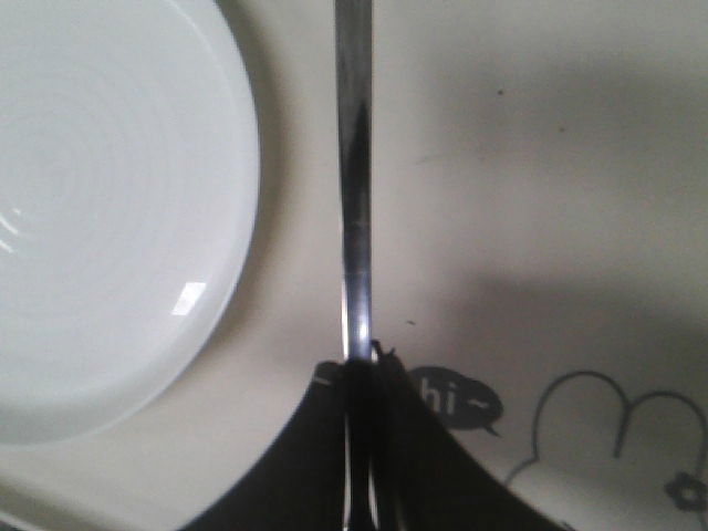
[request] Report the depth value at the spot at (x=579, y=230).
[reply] 16.8 cm
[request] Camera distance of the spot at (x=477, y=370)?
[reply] 17.3 cm
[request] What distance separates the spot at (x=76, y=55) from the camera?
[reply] 20.1 cm
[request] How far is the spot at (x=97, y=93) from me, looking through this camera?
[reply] 19.9 cm
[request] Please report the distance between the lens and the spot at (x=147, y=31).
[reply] 19.3 cm
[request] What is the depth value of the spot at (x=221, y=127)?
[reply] 17.7 cm
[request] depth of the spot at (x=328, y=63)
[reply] 18.0 cm
